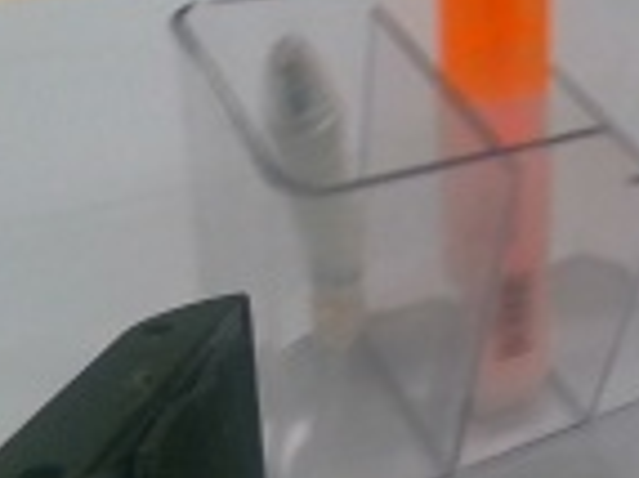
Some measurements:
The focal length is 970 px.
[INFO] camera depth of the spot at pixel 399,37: 0.206 meters
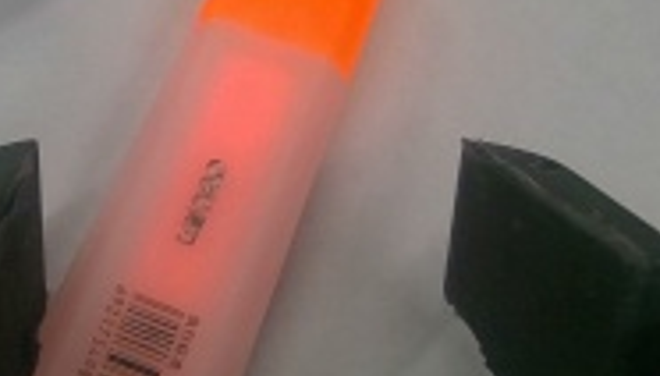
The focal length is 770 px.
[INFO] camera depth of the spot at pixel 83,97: 0.115 meters
